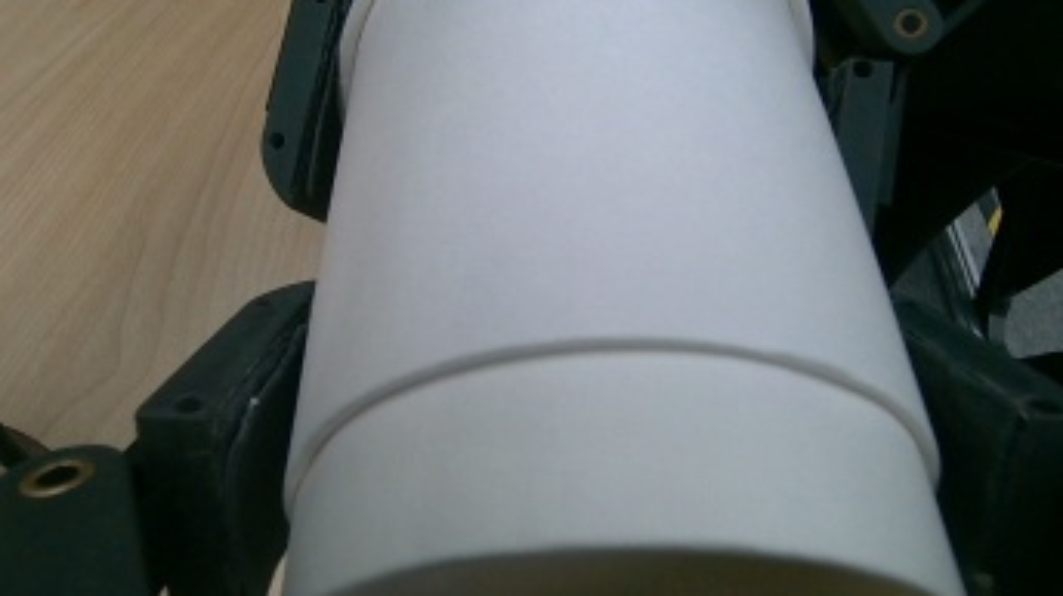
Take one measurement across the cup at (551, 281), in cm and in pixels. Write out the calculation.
Physical size ≈ 6.0 cm
Edges: (319, 281), (882, 281)
Size in pixels = 882 - 319 = 563 px
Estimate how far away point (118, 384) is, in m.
0.236
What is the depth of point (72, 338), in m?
0.243
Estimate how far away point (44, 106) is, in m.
0.303
